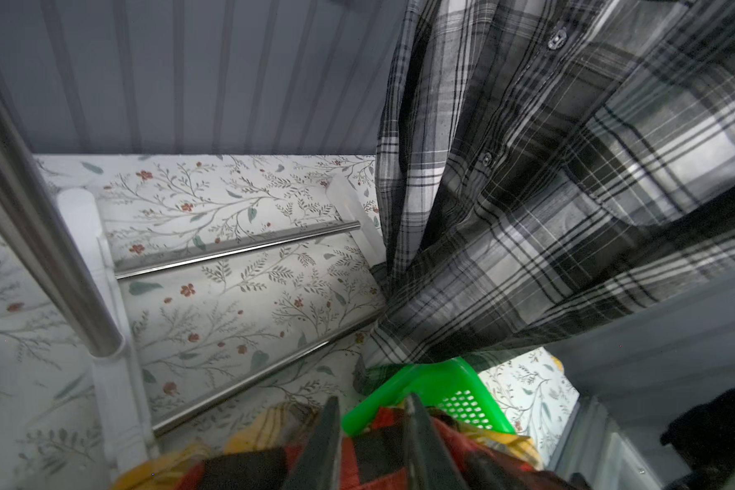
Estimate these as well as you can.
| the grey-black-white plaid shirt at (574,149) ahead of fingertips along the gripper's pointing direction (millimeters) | 168 |
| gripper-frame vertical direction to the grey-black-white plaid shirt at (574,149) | up |
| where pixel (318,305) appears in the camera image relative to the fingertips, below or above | above |
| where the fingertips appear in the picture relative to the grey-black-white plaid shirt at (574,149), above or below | below |
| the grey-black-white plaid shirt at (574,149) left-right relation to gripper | right |
